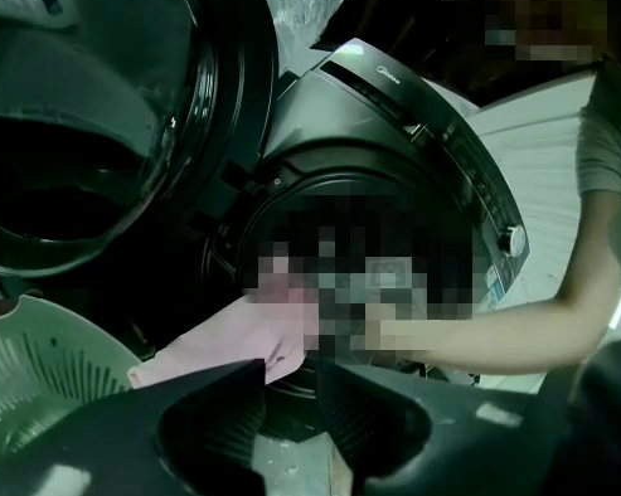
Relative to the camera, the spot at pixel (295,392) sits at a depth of 0.35 meters.
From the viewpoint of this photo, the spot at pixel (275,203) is 0.29 meters away.
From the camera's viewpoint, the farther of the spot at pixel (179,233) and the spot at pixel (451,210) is the spot at pixel (451,210).
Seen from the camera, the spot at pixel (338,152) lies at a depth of 0.27 meters.
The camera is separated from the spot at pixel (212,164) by 0.19 meters.
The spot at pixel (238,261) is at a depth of 0.31 meters.
